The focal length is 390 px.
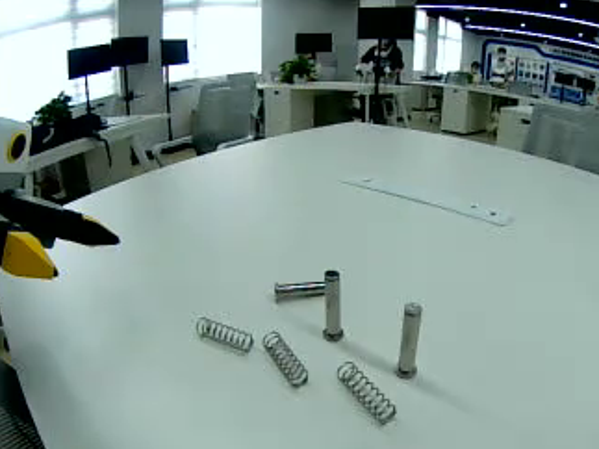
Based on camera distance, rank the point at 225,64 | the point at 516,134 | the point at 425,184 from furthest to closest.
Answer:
1. the point at 225,64
2. the point at 516,134
3. the point at 425,184

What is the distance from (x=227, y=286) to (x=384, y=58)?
13.360 feet

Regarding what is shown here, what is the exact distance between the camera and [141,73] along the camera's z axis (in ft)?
14.008

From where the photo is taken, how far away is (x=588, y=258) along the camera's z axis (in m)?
0.412

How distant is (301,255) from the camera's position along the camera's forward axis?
0.451m

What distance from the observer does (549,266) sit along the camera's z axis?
1.305 ft

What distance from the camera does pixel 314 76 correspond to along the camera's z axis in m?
4.291

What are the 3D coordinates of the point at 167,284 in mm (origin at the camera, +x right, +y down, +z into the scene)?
(-146, 60, 409)

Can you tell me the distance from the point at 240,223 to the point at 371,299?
25.5cm

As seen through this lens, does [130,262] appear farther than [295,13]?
No

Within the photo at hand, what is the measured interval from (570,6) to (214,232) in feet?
22.547

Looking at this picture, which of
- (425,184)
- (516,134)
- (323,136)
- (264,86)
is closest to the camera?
(425,184)

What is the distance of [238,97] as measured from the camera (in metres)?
2.678

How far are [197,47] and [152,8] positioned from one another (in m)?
0.861

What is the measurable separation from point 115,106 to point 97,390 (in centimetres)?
466.1

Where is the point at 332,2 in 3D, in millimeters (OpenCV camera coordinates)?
(370, -3774, 5848)

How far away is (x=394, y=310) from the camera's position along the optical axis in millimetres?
340

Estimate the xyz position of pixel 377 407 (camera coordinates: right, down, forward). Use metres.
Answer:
(0.048, 0.118, 0.230)

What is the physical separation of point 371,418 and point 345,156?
0.716m

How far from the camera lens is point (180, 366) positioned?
0.291m

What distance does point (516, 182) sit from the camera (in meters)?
0.706

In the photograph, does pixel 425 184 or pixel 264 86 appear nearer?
pixel 425 184

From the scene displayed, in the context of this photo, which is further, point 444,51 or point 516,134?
point 444,51
